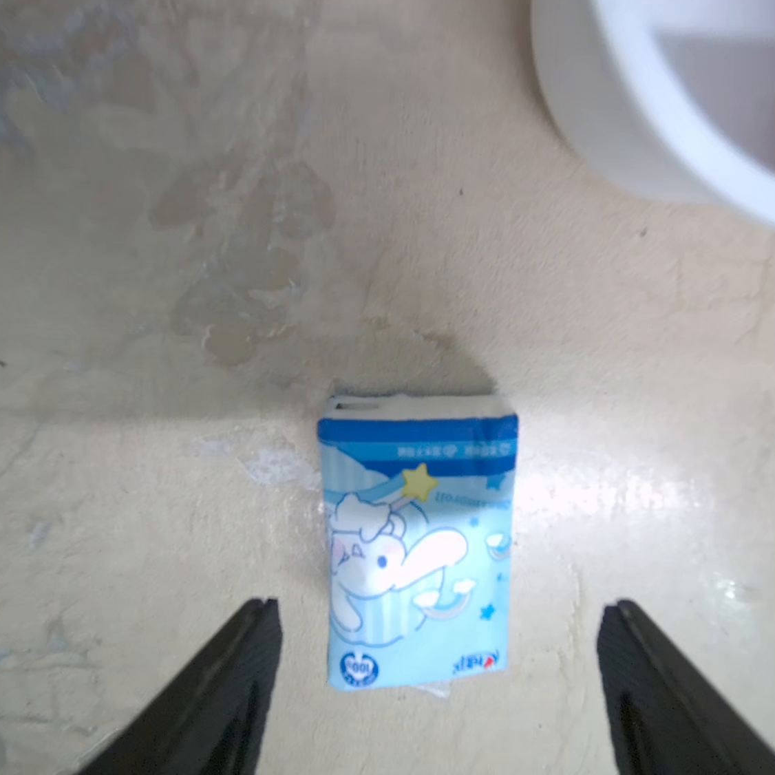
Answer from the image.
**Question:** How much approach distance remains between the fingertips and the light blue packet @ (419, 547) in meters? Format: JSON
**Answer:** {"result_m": 0.021}

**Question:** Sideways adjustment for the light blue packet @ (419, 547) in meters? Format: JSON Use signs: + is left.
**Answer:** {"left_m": 0.006}

